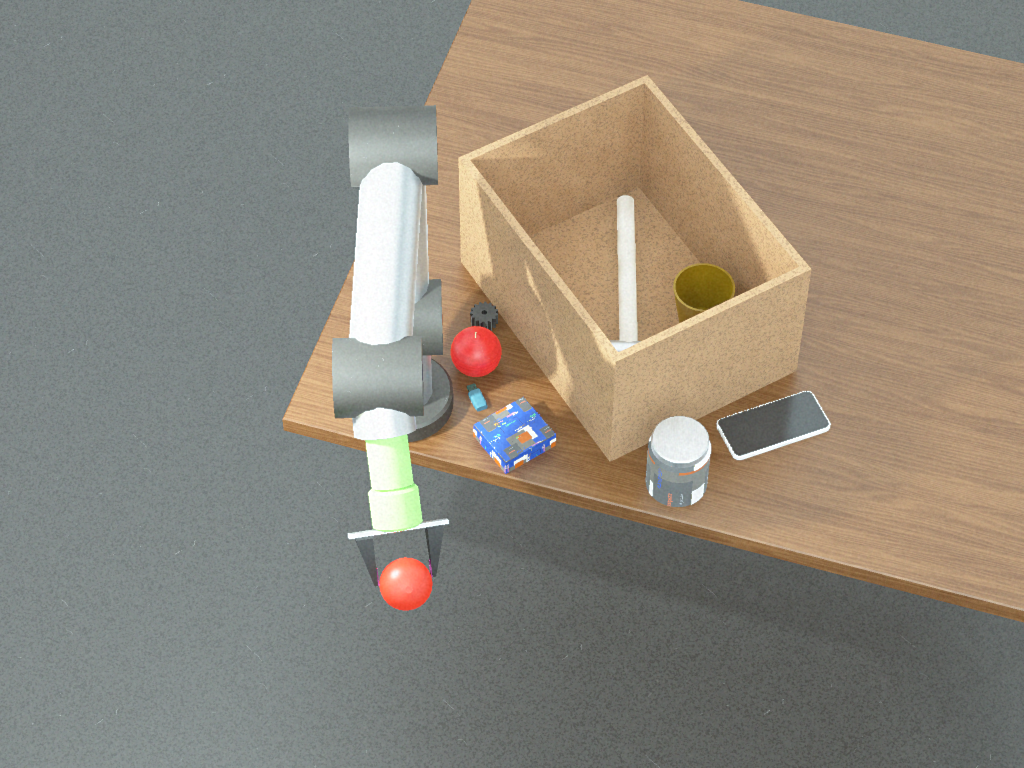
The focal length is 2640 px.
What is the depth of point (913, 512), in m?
3.47
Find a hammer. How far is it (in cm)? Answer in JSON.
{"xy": [626, 274], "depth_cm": 367.1}
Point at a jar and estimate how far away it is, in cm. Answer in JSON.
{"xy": [678, 461], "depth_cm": 339.0}
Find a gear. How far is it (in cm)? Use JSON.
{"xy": [484, 315], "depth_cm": 363.8}
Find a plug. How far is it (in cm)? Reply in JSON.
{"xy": [476, 397], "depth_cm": 356.6}
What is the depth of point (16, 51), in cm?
484.4
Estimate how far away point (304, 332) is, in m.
4.45
